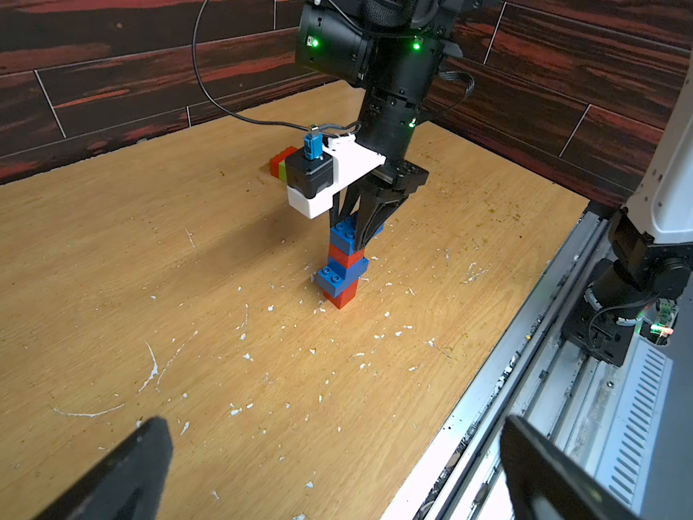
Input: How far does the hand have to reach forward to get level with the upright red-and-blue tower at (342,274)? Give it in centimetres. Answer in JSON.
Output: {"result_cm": 27.8}
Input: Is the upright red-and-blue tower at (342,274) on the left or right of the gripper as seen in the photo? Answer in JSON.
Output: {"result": "right"}
